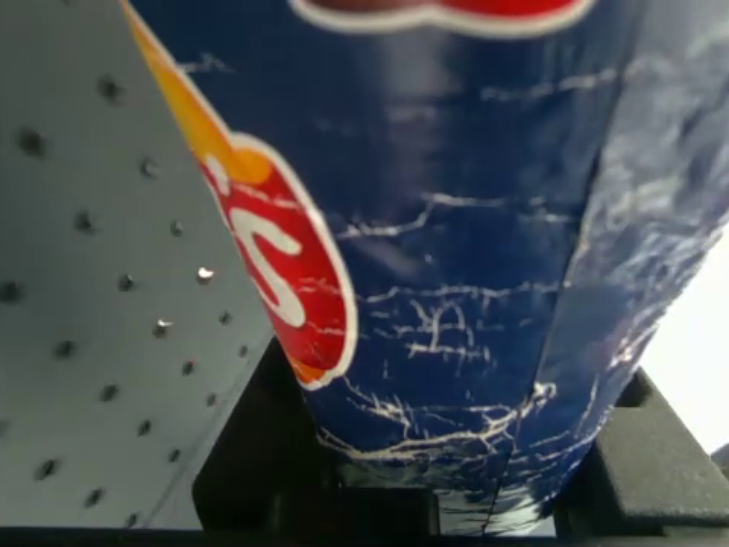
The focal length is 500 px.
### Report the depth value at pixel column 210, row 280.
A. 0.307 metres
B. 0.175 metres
B. 0.175 metres

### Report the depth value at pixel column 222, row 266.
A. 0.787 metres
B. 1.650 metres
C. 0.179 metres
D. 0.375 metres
C. 0.179 metres

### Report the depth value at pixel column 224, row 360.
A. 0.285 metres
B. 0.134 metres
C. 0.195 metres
C. 0.195 metres

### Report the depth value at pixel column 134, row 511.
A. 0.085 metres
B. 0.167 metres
B. 0.167 metres

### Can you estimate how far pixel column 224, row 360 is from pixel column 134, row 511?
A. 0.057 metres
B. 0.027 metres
A. 0.057 metres

